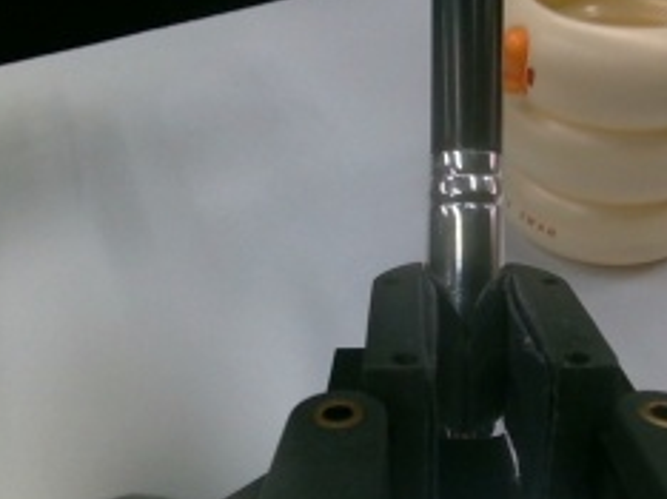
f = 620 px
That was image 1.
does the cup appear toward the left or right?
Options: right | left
right
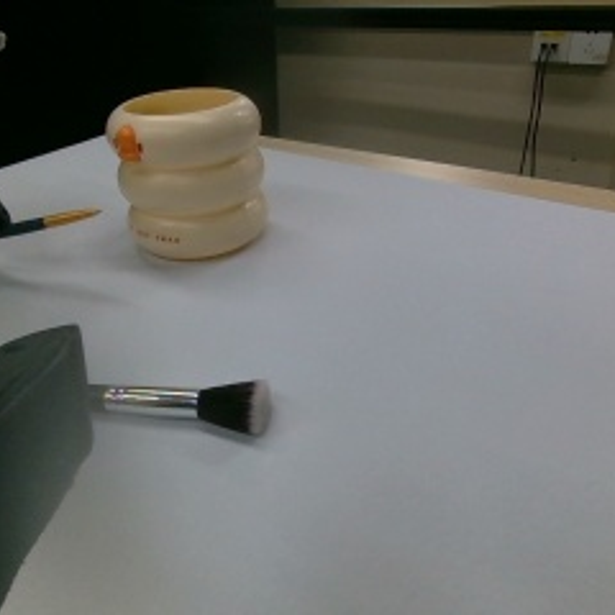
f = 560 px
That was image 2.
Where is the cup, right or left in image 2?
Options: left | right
left
